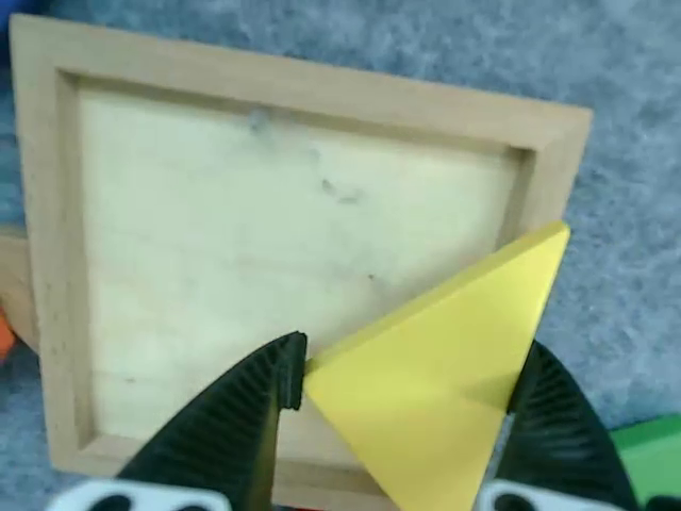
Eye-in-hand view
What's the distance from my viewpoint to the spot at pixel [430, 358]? 10.4 centimeters.
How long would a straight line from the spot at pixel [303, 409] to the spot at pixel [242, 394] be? 3.9 centimeters.
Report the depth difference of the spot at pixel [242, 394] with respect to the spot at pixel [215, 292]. -2.6 centimeters.
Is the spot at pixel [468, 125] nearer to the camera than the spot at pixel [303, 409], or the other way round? The spot at pixel [468, 125].
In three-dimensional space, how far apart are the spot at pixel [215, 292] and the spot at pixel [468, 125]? 7.3 centimeters.
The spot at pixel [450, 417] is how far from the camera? 10.9 centimeters.
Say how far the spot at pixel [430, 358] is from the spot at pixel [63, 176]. 9.2 centimeters.
